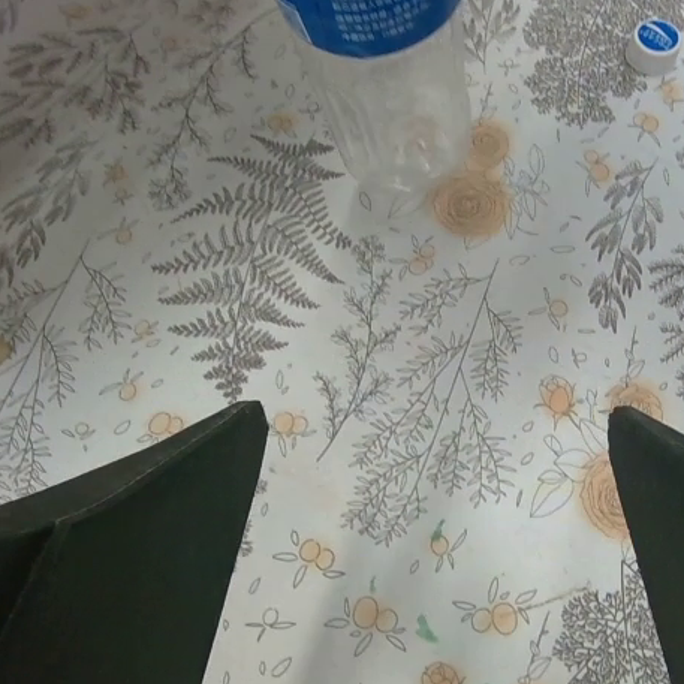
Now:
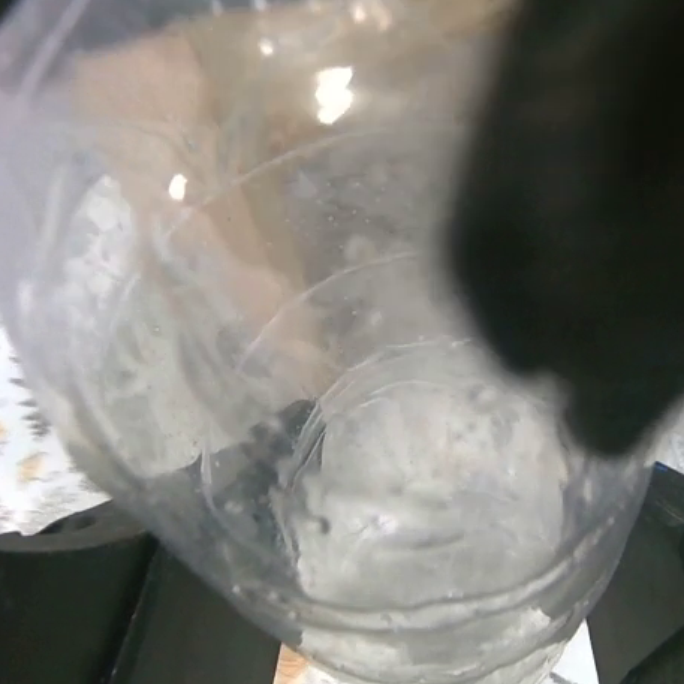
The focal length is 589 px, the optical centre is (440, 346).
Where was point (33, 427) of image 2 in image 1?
out of view
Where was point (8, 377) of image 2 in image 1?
out of view
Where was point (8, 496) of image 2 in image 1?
out of view
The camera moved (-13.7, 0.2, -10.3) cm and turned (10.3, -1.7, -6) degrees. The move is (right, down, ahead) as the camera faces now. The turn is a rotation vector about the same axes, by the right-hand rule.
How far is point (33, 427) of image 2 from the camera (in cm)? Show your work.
Match in image 1: out of view, so can't triangulate
Estimated depth ≈ 38.0 cm
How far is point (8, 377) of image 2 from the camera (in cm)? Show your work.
Match in image 1: out of view, so can't triangulate
Estimated depth ≈ 39.7 cm
